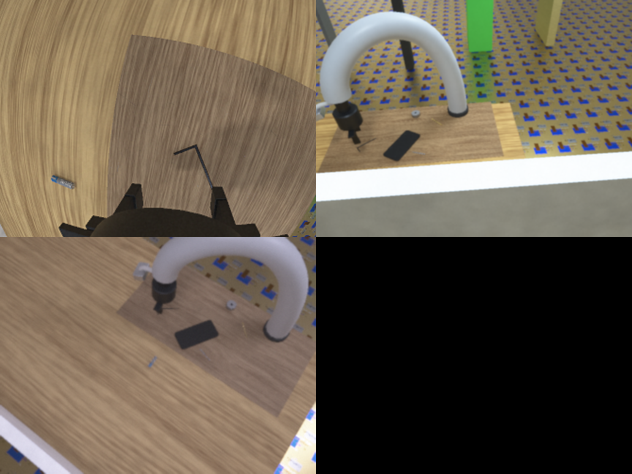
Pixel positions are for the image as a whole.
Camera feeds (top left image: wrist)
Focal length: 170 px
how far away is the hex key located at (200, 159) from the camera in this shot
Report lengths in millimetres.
Approx. 183 millimetres.
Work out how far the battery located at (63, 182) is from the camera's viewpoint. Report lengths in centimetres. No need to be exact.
Approx. 22 centimetres.
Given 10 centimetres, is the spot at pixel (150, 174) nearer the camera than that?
No.
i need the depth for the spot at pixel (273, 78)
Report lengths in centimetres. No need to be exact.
Approx. 16 centimetres.
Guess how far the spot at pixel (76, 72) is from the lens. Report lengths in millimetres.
Approx. 199 millimetres.
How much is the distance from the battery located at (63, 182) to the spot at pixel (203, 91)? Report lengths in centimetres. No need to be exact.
Approx. 23 centimetres.
